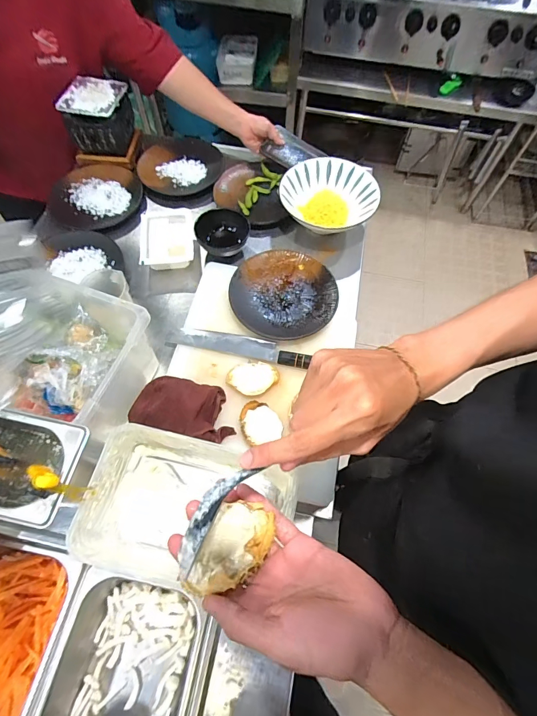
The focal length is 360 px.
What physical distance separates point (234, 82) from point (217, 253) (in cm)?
123.3

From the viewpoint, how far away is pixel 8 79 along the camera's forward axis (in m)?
0.72

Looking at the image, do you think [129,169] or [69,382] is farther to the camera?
[129,169]

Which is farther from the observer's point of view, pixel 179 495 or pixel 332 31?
pixel 332 31

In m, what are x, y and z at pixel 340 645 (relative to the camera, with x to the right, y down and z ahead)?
(0.047, 0.188, 0.235)

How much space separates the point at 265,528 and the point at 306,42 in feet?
5.50

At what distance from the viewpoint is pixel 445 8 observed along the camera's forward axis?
1.21 meters

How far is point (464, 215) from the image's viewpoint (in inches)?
71.43

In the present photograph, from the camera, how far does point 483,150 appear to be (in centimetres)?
159.8

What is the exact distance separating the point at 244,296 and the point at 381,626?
52.6 cm

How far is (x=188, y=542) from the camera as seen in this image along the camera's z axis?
0.808 ft

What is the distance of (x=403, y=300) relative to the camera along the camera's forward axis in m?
1.73

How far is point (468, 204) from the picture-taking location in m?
1.78

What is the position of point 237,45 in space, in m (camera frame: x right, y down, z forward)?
(-0.121, -1.215, 1.395)

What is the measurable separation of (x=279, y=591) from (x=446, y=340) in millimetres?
251

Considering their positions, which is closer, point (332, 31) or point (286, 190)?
point (286, 190)

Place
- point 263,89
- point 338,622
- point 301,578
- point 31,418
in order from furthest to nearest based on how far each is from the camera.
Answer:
point 263,89
point 31,418
point 301,578
point 338,622

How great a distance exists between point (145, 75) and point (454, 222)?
5.221ft

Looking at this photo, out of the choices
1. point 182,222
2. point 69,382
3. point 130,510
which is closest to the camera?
point 130,510

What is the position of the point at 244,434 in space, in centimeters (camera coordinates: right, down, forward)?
(-3.6, 11.8, 55.1)

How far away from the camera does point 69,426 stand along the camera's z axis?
40.2 cm

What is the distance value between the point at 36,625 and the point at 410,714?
525 mm

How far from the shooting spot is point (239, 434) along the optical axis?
21.89 inches
